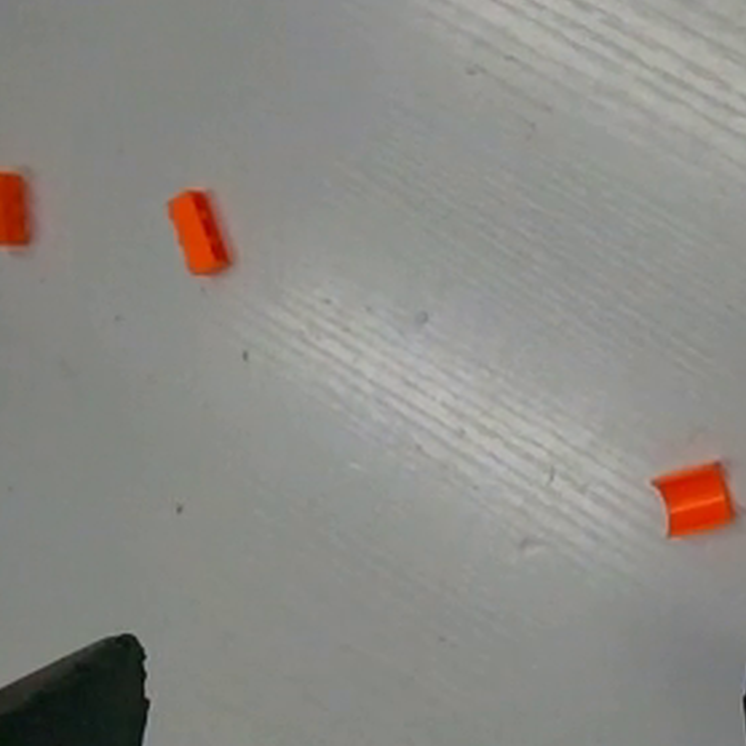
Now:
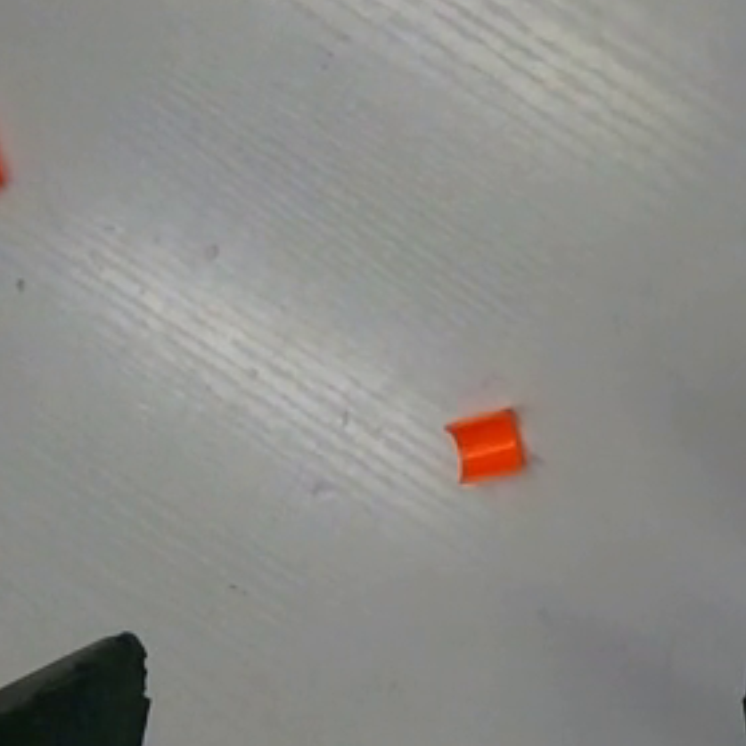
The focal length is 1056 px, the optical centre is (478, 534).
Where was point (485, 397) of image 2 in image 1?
[692, 450]
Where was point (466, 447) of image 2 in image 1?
[673, 501]
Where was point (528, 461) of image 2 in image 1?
[737, 513]
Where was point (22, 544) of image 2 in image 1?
[246, 597]
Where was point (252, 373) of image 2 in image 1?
[460, 432]
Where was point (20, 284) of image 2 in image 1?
[245, 356]
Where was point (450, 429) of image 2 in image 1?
[656, 483]
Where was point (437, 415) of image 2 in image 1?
[642, 470]
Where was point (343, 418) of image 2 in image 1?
[549, 474]
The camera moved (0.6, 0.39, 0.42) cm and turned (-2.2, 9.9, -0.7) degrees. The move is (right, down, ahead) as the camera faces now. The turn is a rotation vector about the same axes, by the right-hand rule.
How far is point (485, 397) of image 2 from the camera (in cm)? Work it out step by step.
In image 1: (692, 450)
Lens distortion: small
Without the rotation = (692, 450) rotated by (2.2, -9.9, 0.7) degrees = (508, 412)
Parallax in x = 508 - 485 = 23 px
Pixels from centre = 508 - 478 = 30 px
Depth = (focal length × move right - pixels from centre × move ahead) / parallax = (1056 × 0.6 - 30 × 0.42) / 23 = (633.6 - 12.6) / 23 = 621 / 23 = 27.0 cm
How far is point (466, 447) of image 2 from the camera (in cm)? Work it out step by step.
In image 1: (673, 501)
Lens distortion: small
Without the rotation = (673, 501) rotated by (2.2, -9.9, 0.7) degrees = (489, 462)
Parallax in x = 489 - 466 = 23 px
Pixels from centre = 489 - 478 = 11 px
Depth = (focal length × move right - pixels from centre × move ahead) / parallax = (1056 × 0.6 - 11 × 0.42) / 23 = (633.6 - 4.62) / 23 = 628.98 / 23 = 27.3 cm
